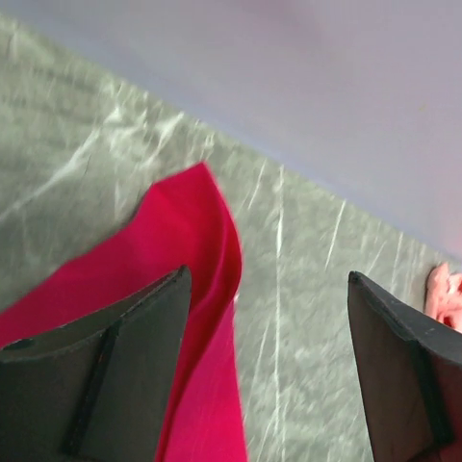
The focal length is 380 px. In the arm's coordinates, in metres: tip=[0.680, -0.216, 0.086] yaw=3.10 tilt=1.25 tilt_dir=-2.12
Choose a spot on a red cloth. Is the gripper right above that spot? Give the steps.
Red cloth: at (182, 225)
Going straight down, the gripper lands at: (170, 275)
Gap right in the picture ≈ 0.002 m
Gap up in the picture ≈ 0.024 m
Picture right, in the arm's axes = (cos(yaw), sin(yaw)) = (cos(3.10), sin(3.10)) = (-0.999, 0.042)
Picture up, in the arm's axes = (-sin(yaw), cos(yaw)) = (-0.042, -0.999)
Move = gap right × picture right + gap up × picture up = 0.002 × (-0.999, 0.042) + 0.024 × (-0.042, -0.999) = (-0.003, -0.024) m
New position = tip + move = (0.680, -0.216) + (-0.003, -0.024) = (0.677, -0.240) m
Length of the move = √((-0.003)² + (-0.024)²) = 0.024 m
Lined up (within 0.02 m)? 0.024 ≥ 0.02, so no
